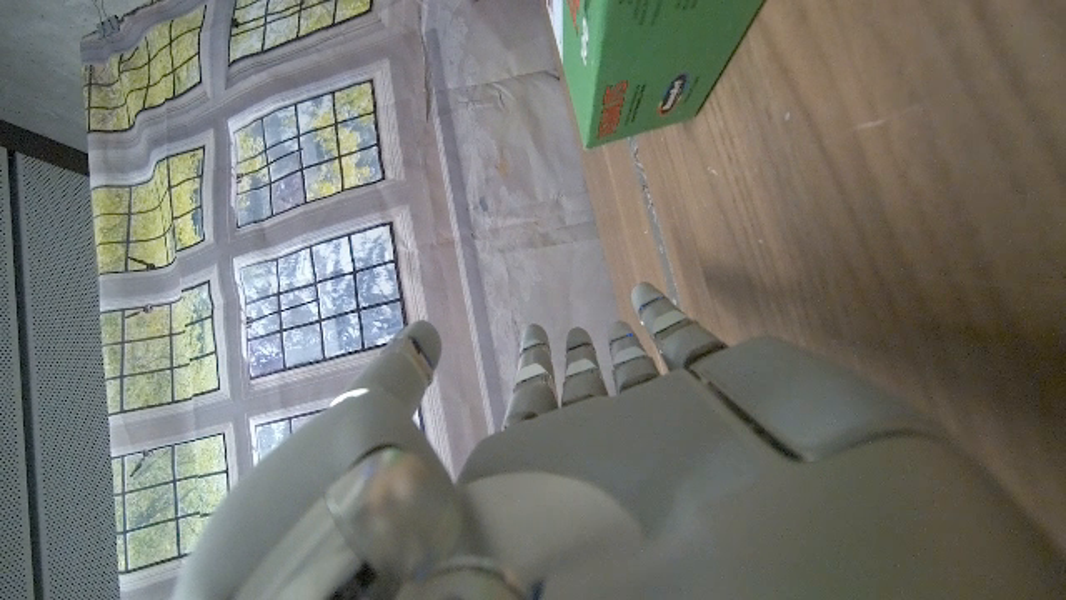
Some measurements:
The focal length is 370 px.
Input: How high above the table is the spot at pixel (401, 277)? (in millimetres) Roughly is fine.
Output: 303 mm.
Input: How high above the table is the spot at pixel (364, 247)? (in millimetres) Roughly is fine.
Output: 354 mm.
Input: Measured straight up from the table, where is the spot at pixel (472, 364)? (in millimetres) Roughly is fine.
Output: 222 mm.
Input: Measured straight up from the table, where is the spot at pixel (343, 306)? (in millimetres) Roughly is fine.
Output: 407 mm.
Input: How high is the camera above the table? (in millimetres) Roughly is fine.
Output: 82 mm.
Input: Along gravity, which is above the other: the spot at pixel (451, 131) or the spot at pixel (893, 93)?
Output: The spot at pixel (451, 131).
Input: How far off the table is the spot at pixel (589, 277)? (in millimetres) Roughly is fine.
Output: 31 mm.
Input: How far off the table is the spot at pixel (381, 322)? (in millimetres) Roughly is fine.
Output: 349 mm.
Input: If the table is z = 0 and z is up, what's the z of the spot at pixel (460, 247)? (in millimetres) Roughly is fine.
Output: 204 mm.
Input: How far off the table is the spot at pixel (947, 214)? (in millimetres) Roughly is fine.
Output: 0 mm.
